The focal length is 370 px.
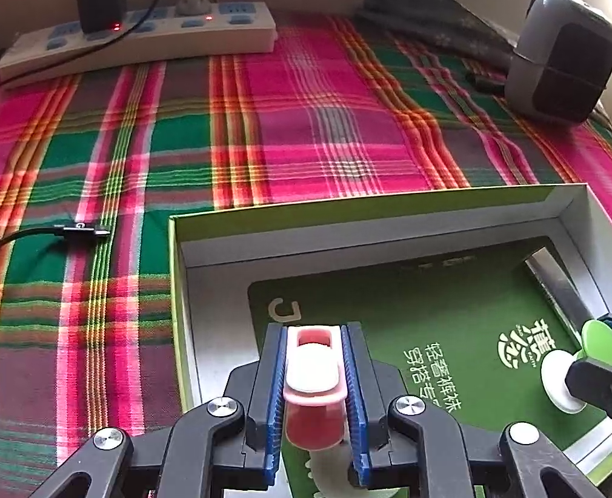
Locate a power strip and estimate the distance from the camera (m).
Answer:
(142, 37), 0.248 m

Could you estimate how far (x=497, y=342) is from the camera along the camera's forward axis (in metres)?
0.159

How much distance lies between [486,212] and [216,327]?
0.145 metres

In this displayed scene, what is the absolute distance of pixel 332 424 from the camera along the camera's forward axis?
0.306 feet

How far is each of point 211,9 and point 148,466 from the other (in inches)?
13.80

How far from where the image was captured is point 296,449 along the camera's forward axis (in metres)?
0.123

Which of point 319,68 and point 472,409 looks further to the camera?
point 319,68

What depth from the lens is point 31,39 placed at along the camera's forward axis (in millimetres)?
240

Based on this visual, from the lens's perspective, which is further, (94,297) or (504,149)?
(504,149)

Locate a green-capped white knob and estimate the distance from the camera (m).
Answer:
(601, 341), 0.120 m

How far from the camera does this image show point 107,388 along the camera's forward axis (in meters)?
0.125

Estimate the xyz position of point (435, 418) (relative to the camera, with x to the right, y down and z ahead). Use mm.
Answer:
(29, 38, 74)

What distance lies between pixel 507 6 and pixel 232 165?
453mm

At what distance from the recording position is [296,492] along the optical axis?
113mm

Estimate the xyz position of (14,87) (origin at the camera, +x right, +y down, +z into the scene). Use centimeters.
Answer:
(-25.9, -14.0, 23.1)

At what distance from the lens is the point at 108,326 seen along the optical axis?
14.0 cm

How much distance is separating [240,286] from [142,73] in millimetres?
210

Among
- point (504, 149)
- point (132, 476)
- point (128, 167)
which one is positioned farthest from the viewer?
point (504, 149)

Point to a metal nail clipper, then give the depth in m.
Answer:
(557, 281), 0.173 m

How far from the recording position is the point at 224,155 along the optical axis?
206mm
